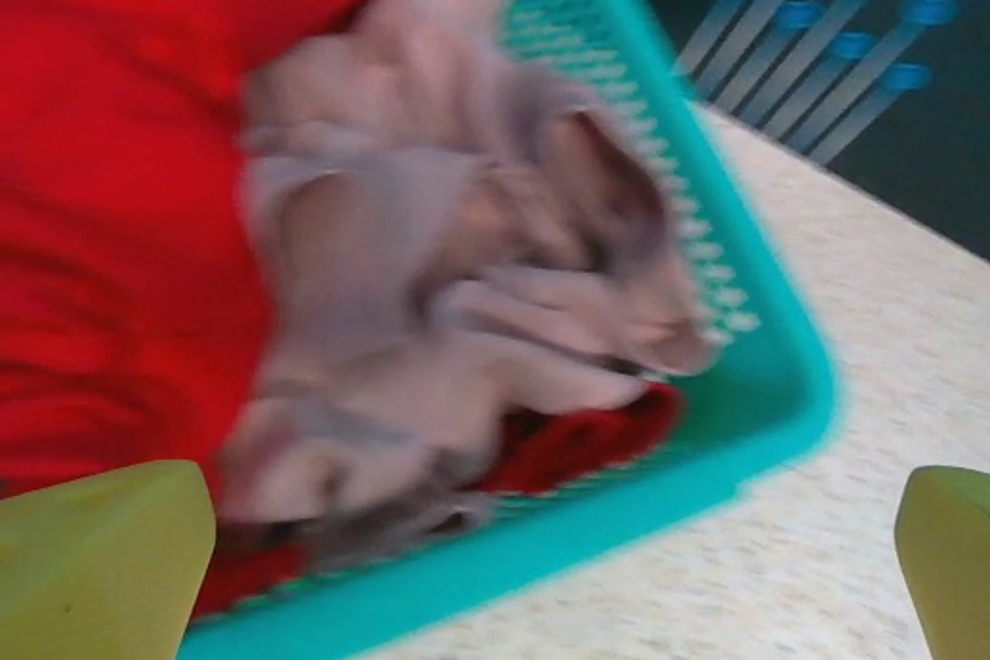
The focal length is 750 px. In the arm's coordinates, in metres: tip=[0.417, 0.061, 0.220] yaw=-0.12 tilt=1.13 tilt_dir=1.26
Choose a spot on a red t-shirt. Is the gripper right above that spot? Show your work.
Red t-shirt: pixel (65, 136)
Where the gripper would land: (384, 618)
Error right in the image ~ -0.100 m
Error up in the image ~ 0.100 m
Image right, in the arm's axes = (cos(yaw), sin(yaw)) = (cos(-0.12), sin(-0.12)) = (0.993, -0.120)
Image up, in the arm's axes = (-sin(yaw), cos(yaw)) = (0.120, 0.993)
Move = error right * image right + error up * image up = -0.100 * (0.993, -0.120) + 0.100 * (0.120, 0.993) = (-0.087, 0.111) m
Target = tip + move = (0.417, 0.061) + (-0.087, 0.111) = (0.330, 0.172) m
Length of the move = sqrt((-0.087)**2 + 0.111**2) = 0.141 m
Lined up (within 0.02 m)? 0.141 >= 0.02, so no
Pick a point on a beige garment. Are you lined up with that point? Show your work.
Beige garment: pixel (447, 288)
Where the gripper would land: (384, 618)
Error right in the image ~ 0.009 m
Error up in the image ~ 0.098 m
Image right, in the arm's axes = (cos(yaw), sin(yaw)) = (cos(-0.12), sin(-0.12)) = (0.993, -0.120)
Image up, in the arm's axes = (-sin(yaw), cos(yaw)) = (0.120, 0.993)
Move = error right * image right + error up * image up = 0.009 * (0.993, -0.120) + 0.098 * (0.120, 0.993) = (0.021, 0.096) m
Target = tip + move = (0.417, 0.061) + (0.021, 0.096) = (0.438, 0.157) m
Length of the move = sqrt(0.021**2 + 0.096**2) = 0.098 m
Lined up (within 0.02 m)? 0.098 >= 0.02, so no
